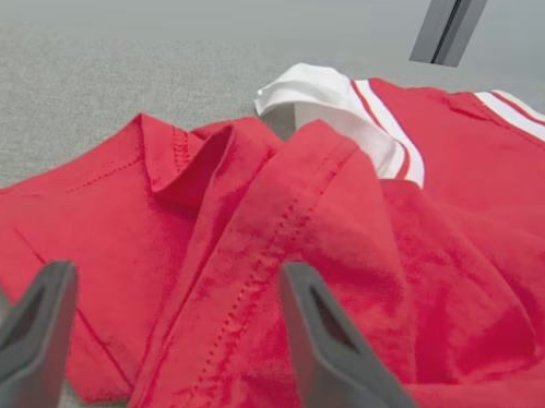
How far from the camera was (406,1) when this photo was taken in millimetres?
695

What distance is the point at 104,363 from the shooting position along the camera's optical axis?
13.9 centimetres

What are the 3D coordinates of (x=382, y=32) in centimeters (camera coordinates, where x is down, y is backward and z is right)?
(-21.6, -71.6, 13.6)

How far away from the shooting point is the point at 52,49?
325 mm

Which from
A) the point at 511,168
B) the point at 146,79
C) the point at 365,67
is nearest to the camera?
the point at 511,168

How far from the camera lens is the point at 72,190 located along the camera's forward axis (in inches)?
7.13

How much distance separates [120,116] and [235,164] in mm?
134

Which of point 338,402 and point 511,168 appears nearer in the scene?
point 338,402

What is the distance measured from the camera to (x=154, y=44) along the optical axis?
1.175 feet

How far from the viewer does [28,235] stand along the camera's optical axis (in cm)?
15.6

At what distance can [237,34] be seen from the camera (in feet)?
2.302

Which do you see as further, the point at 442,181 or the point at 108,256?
the point at 442,181

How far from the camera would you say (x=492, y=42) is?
73.2 cm

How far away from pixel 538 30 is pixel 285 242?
701 millimetres

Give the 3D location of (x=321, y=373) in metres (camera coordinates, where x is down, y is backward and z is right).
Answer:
(0.025, -0.079, 0.007)

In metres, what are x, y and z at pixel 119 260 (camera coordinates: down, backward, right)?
(0.018, -0.162, -0.048)

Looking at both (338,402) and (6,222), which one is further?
(6,222)

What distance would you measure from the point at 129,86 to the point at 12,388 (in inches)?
9.74

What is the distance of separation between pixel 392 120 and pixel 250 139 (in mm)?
152

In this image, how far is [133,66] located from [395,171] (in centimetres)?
18.0

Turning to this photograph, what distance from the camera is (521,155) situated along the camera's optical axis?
28.2cm

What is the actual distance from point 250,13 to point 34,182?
556mm

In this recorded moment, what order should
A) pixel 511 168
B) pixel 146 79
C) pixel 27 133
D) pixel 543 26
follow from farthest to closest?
pixel 543 26 → pixel 146 79 → pixel 511 168 → pixel 27 133
